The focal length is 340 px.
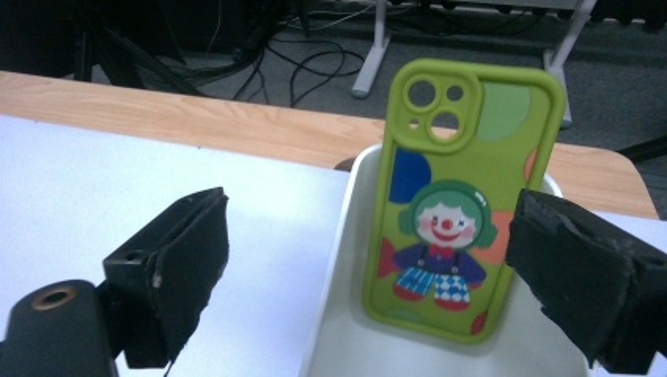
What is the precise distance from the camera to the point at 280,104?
141.1 cm

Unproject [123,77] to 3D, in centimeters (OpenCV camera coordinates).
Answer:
(-84.4, -44.4, 136.8)

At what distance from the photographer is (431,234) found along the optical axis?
0.596 feet

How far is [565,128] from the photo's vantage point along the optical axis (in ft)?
4.141

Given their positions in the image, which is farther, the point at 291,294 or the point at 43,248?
the point at 43,248

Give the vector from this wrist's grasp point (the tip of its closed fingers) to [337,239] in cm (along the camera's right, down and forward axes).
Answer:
(-0.7, 1.6, 3.5)

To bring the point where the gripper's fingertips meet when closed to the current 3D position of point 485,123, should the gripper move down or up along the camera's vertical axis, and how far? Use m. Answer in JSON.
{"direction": "up", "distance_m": 0.036}

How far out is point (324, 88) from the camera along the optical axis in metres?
1.461

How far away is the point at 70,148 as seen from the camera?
1.097 feet

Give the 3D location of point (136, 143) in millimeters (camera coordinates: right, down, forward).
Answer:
(-193, -43, 334)

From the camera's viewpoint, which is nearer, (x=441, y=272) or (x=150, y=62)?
(x=441, y=272)

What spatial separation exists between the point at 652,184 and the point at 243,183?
1327 millimetres

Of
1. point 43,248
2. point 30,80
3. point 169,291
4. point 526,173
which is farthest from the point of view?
point 30,80

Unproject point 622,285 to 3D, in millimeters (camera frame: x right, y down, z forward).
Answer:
(53, 18, 62)

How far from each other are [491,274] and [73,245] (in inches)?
11.67

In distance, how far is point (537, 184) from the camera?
160mm

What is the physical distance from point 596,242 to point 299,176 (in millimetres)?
245

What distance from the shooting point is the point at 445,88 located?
0.510 ft

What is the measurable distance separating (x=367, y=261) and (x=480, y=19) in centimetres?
193.1

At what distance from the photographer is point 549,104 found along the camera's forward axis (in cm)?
14.9

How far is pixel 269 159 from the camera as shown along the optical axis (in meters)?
0.313

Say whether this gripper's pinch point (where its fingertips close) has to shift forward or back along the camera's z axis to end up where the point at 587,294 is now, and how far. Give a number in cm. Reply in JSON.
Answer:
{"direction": "back", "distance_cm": 4.4}

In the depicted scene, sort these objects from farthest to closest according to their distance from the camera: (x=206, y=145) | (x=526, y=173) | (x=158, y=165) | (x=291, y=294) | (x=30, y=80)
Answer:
(x=30, y=80)
(x=206, y=145)
(x=158, y=165)
(x=291, y=294)
(x=526, y=173)

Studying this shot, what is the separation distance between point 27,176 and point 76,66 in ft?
4.018

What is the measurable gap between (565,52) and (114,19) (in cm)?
174.9

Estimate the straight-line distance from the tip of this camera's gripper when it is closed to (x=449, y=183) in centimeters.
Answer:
7.7

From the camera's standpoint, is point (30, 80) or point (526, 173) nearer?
point (526, 173)
